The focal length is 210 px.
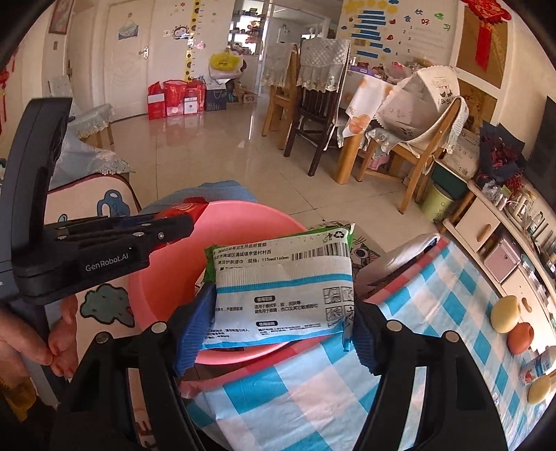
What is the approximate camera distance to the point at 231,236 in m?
0.319

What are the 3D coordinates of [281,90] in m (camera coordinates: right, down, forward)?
(0.015, -1.284, 1.677)

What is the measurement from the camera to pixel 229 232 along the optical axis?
12.43 inches

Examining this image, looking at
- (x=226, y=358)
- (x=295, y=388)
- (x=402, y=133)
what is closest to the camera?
(x=226, y=358)

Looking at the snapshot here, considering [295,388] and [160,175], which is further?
[160,175]

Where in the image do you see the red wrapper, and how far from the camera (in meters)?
[186, 208], 0.173 meters

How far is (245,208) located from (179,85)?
9.002 feet

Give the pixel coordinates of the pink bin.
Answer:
(167, 302)

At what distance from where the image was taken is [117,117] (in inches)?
80.03

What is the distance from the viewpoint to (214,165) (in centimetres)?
140.1

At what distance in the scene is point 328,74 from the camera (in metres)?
0.916

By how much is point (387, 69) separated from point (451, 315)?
1544mm

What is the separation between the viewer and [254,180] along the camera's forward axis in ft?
4.328

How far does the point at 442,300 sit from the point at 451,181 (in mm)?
1326

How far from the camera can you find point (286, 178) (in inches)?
54.61

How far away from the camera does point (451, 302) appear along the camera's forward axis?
0.915 feet

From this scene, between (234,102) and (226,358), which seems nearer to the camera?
(226,358)

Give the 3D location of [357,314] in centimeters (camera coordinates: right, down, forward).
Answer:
(3.4, 3.8, 8.5)

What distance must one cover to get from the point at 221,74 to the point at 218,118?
2.572 ft
